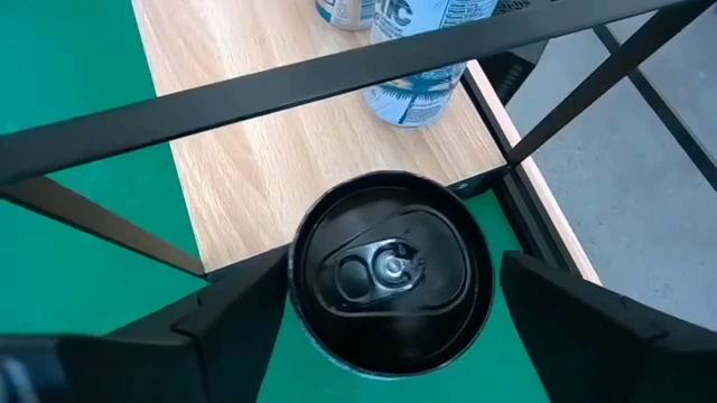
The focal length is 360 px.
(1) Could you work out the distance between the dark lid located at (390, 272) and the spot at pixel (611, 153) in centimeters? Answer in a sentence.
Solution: The segment joining the dark lid located at (390, 272) and the spot at pixel (611, 153) has a length of 153.9 centimeters.
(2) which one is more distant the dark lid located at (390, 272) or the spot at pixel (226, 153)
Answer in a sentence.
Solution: Comparing how far the dark lid located at (390, 272) and the spot at pixel (226, 153) are from the camera, the farther is the spot at pixel (226, 153).
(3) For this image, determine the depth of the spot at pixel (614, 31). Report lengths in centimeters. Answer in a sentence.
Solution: From the viewpoint of this photo, the spot at pixel (614, 31) is 155.4 centimeters away.
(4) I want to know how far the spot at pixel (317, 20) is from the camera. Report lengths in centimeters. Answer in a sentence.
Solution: The scene depth at the spot at pixel (317, 20) is 25.9 centimeters.
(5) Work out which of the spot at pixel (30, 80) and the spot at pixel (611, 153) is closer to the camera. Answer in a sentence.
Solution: Out of the spot at pixel (30, 80) and the spot at pixel (611, 153), closest to the camera is the spot at pixel (30, 80).
